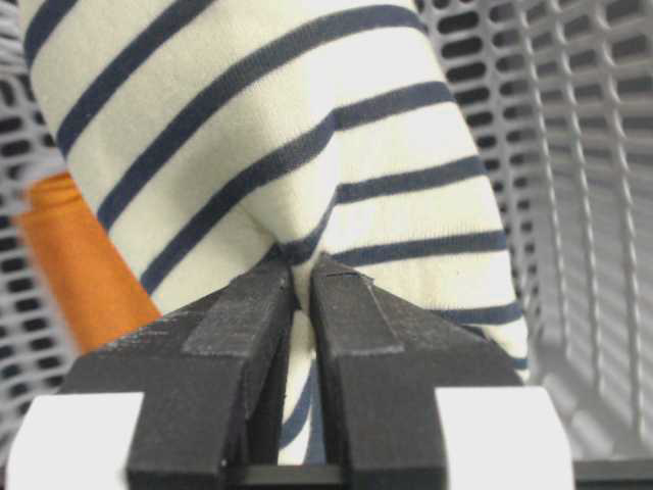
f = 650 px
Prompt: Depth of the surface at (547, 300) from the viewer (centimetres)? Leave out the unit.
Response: 42.2

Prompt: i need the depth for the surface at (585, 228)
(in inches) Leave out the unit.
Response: 14.2

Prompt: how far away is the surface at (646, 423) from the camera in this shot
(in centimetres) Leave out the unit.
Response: 32.4

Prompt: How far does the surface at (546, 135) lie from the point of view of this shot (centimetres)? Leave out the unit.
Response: 39.3

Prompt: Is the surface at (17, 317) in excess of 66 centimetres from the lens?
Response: no

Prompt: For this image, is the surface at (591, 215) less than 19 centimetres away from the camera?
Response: no

